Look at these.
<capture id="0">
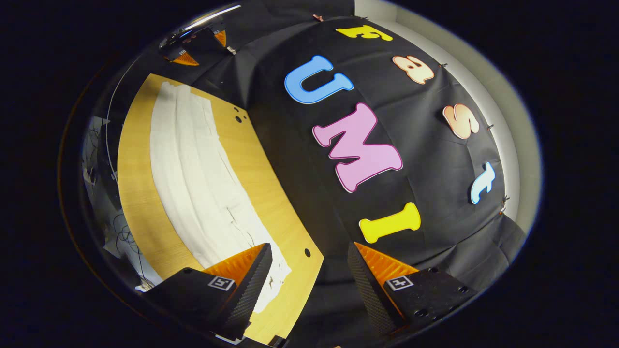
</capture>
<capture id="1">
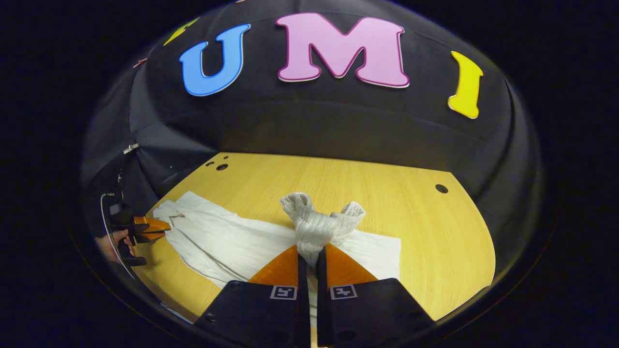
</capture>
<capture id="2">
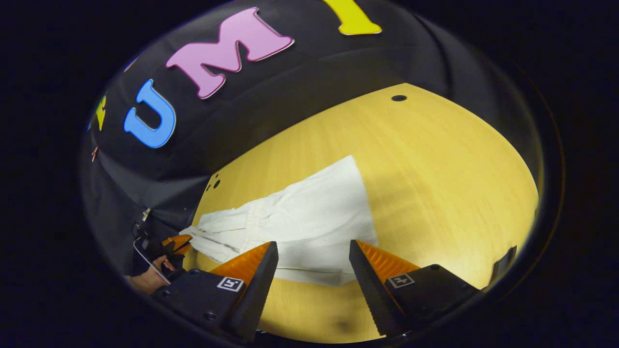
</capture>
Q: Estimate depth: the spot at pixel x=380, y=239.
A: 17.4 cm
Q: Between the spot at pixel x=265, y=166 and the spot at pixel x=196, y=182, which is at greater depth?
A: The spot at pixel x=196, y=182
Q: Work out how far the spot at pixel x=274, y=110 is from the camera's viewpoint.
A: 50.4 cm
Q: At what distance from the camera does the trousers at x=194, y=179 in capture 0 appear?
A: 34.7 cm
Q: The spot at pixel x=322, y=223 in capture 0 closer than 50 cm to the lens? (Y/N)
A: N
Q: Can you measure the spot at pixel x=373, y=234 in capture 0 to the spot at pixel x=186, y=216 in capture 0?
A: 74.4 cm
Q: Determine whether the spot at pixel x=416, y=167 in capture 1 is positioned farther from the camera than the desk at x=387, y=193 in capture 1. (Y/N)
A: Y
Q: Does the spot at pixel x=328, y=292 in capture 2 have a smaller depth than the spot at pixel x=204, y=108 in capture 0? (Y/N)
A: Y
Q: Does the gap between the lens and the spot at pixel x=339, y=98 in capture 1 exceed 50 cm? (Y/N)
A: N
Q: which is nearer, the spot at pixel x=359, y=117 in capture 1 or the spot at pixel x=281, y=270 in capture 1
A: The spot at pixel x=281, y=270 in capture 1
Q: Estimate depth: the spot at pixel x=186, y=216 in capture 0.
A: 27.1 cm
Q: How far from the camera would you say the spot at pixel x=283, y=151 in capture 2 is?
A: 45.1 cm
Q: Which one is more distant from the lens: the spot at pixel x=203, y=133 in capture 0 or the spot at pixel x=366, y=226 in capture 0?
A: The spot at pixel x=366, y=226 in capture 0
